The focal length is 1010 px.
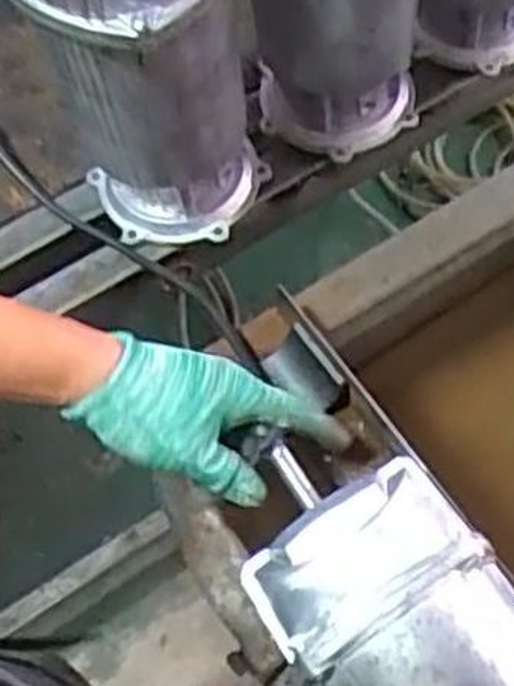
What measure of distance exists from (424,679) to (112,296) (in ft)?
1.332

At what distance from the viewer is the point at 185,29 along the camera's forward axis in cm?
58.5

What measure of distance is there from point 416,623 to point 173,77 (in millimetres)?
346

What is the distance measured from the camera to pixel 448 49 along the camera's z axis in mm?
842

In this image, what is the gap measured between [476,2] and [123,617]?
102.3cm

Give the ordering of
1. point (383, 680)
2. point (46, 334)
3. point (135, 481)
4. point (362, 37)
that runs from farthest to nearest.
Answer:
point (135, 481)
point (362, 37)
point (46, 334)
point (383, 680)

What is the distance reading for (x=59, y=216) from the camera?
0.812 m

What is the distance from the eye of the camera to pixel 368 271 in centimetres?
73.8

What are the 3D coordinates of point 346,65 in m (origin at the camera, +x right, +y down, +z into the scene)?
(0.064, -0.198, 0.712)

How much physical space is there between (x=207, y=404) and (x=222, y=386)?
1.5 centimetres

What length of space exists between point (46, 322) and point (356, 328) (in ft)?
0.878

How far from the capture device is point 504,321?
899 millimetres

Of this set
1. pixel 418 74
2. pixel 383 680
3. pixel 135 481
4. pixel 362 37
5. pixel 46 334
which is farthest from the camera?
pixel 135 481

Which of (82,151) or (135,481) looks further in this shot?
(135,481)

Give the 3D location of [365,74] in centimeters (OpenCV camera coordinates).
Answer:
(7.6, -19.0, 70.5)

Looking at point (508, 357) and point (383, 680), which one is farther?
point (508, 357)

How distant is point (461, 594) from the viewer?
52.4 cm

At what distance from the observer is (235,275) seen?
1.505m

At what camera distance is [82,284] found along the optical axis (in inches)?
31.41

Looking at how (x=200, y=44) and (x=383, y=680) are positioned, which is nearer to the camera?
(x=383, y=680)

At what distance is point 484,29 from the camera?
0.851 m

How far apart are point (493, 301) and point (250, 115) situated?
27.4 cm

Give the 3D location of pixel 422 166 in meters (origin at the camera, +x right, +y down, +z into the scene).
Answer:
(0.292, -0.310, 1.753)
